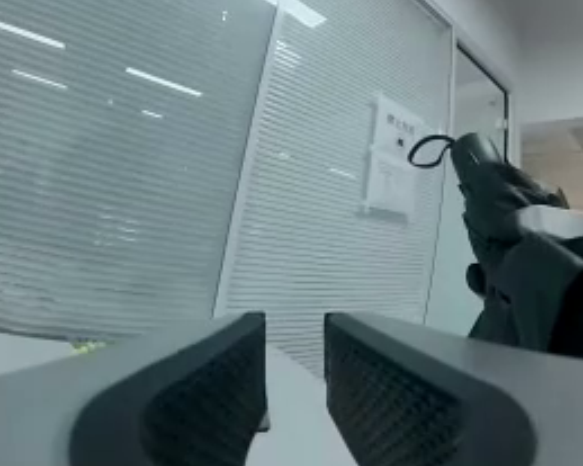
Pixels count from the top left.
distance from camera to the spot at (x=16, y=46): 0.603 m
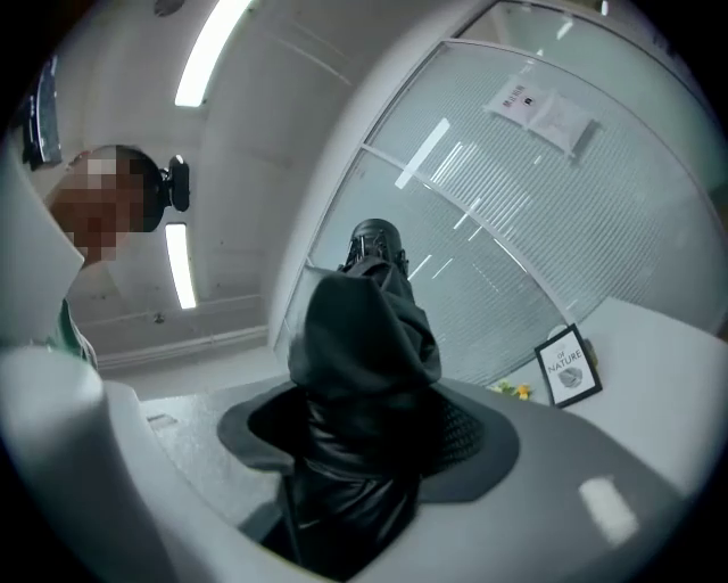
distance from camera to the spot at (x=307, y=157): 1.599 m
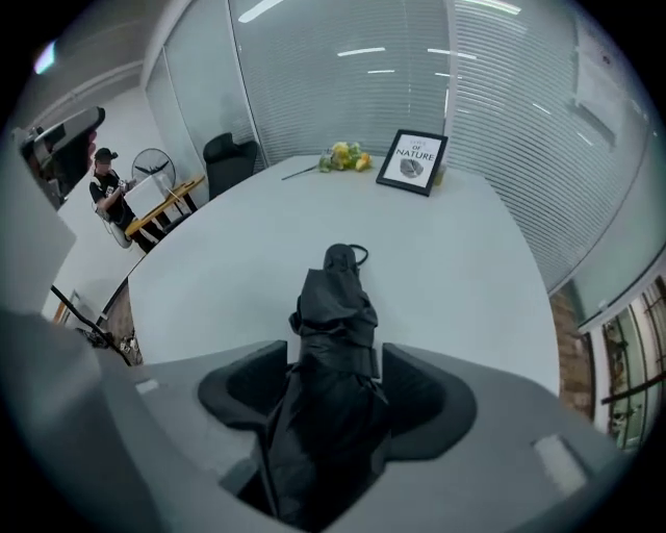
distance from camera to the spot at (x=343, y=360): 0.095 m
